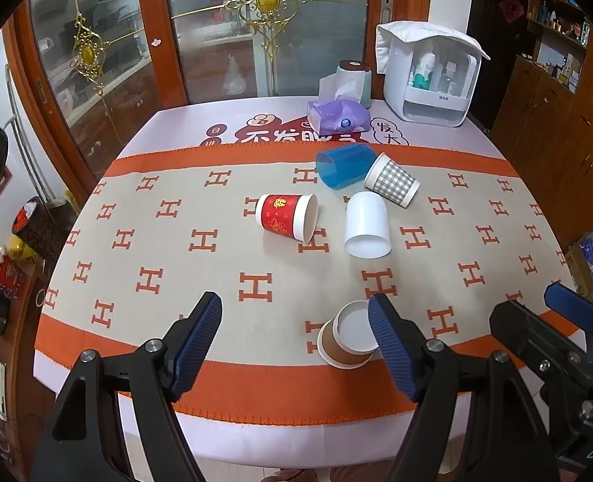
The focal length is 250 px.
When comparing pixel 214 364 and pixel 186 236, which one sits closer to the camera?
pixel 214 364

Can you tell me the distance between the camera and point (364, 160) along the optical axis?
1.408 ft

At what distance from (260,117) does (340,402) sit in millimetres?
674

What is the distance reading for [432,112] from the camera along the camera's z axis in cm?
60.3

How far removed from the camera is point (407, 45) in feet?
1.442

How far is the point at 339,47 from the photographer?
0.615m

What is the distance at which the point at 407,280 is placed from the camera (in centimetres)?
34.7

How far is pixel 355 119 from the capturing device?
542 millimetres

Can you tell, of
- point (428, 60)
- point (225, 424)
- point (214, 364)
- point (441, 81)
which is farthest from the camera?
point (441, 81)

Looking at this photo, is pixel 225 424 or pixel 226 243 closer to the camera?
pixel 225 424

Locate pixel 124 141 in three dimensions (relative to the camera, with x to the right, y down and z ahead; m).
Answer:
(-0.810, -0.457, 0.894)

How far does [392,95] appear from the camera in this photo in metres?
0.611

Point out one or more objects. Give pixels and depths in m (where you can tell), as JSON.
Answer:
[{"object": "orange-and-beige patterned cloth", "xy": [141, 256], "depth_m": 0.374}, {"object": "white cup", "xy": [367, 226], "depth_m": 0.334}, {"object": "green canister", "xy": [366, 90]}, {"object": "red cup", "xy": [288, 216], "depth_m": 0.346}, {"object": "blue cup", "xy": [343, 167], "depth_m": 0.421}, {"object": "brown paper cup", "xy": [345, 343], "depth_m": 0.224}]

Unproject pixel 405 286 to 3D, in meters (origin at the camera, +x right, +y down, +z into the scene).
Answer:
(0.162, 0.069, 0.342)

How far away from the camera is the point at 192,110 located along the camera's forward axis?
27.13 inches

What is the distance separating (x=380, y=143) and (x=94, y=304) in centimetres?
69.5

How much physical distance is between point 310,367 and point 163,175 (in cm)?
48.7

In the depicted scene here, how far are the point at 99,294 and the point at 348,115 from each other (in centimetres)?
65.0
